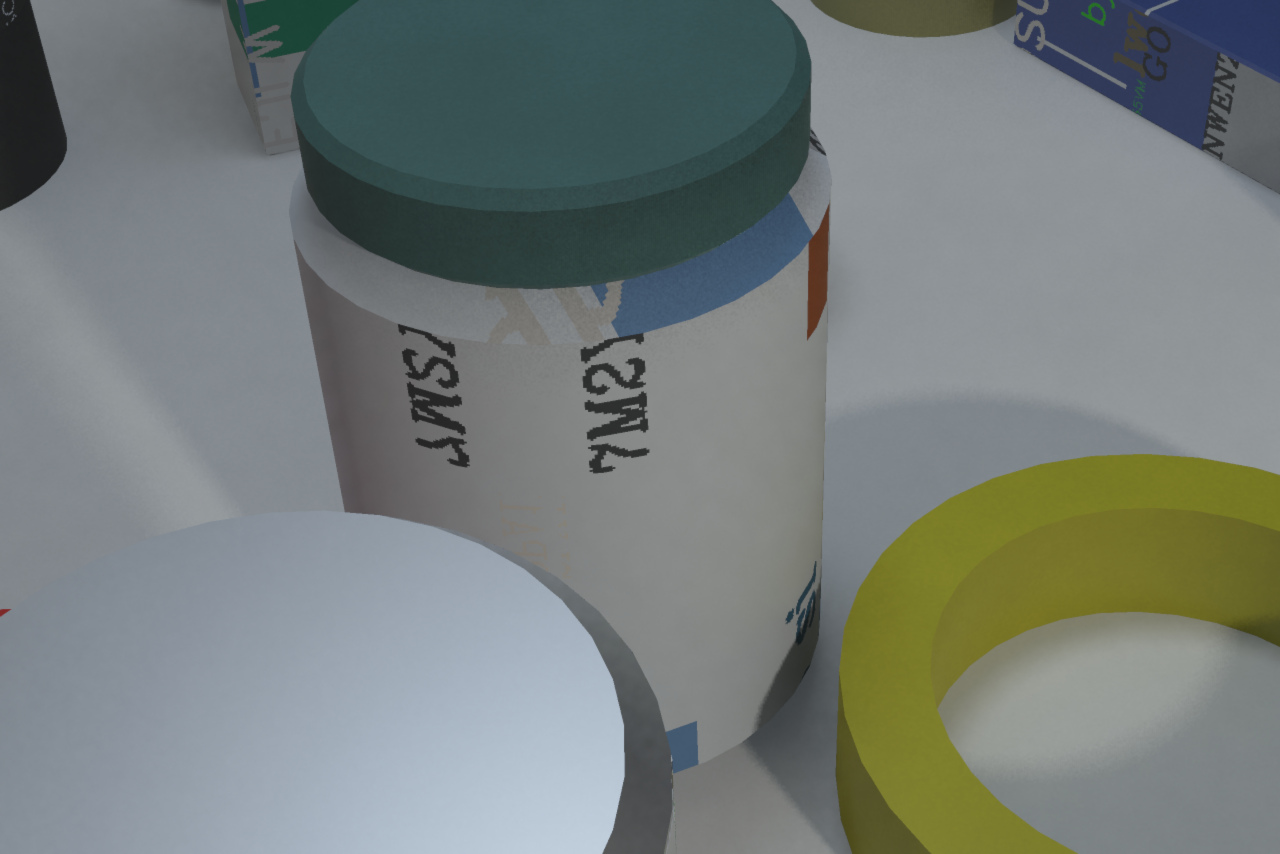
The 3D distance between the spot at pixel column 173, row 775 and the jar at column 585, row 313 comes to 0.094 m.
The spot at pixel column 238, row 574 lies at a distance from the spot at pixel column 903, row 336 of about 0.228 m.
Measured from the camera, the spot at pixel column 903, row 336 is 0.393 m away.
